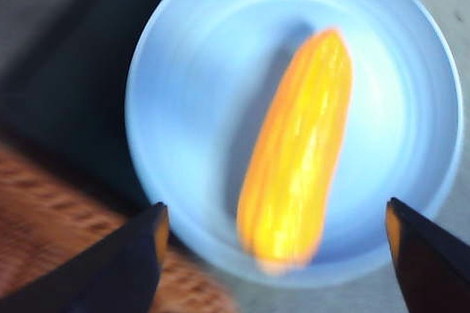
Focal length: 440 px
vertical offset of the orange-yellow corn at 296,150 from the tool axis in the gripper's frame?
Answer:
down: 1.4 inches
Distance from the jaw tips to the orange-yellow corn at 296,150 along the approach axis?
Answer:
around 4.4 inches
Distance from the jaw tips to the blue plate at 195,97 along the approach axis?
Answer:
around 6.5 inches
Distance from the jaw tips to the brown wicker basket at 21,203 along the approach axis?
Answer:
around 4.2 inches
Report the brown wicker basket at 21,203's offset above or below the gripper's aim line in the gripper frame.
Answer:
down: 2.6 inches
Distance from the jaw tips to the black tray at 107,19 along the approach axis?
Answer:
around 8.1 inches
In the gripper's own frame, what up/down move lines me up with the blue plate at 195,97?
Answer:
down: 0.9 inches
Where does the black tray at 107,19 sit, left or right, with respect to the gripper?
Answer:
left
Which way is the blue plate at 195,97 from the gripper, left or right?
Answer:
left
